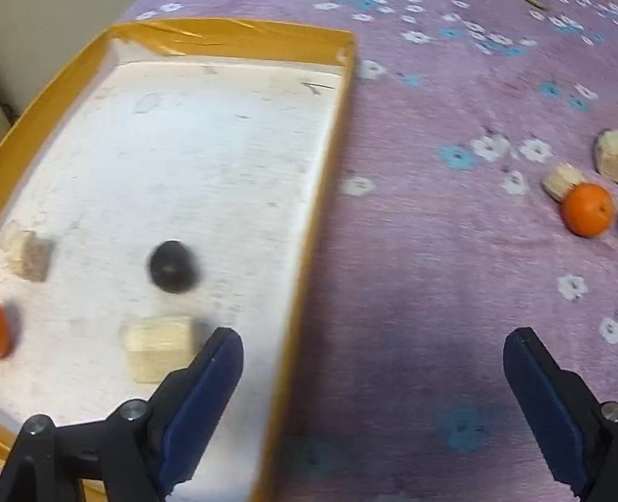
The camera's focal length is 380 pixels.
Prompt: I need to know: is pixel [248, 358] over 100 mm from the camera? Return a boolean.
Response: True

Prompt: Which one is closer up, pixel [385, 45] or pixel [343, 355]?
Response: pixel [343, 355]

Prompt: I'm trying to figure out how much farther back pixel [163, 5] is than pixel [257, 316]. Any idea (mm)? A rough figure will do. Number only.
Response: 187

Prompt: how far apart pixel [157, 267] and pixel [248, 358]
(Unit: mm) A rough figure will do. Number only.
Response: 62

